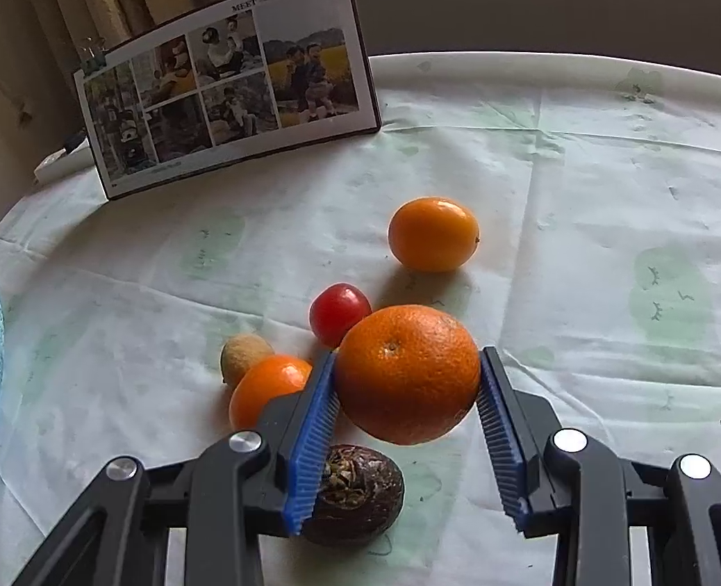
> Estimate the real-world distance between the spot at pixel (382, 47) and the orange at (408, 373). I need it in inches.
26.8
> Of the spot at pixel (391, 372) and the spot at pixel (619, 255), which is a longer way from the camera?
spot at pixel (619, 255)
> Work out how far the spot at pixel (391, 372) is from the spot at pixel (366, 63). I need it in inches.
11.1
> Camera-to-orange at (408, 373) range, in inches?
4.0
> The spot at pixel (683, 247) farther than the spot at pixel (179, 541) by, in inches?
1.0
